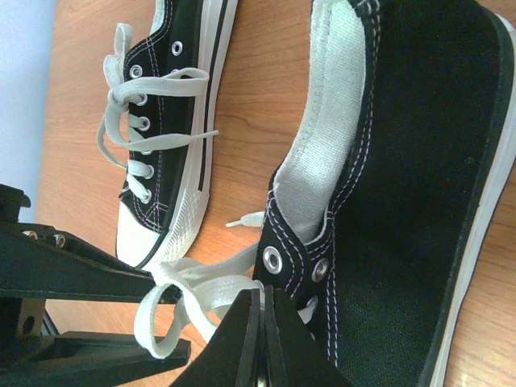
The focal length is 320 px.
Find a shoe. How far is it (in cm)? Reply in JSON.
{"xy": [164, 81], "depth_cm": 17.8}
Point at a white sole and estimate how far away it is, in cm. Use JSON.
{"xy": [501, 169], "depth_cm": 9.6}
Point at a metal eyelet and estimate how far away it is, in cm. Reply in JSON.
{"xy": [272, 262], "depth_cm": 11.2}
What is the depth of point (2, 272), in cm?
9.7
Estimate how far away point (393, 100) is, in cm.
10.0
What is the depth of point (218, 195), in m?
0.223
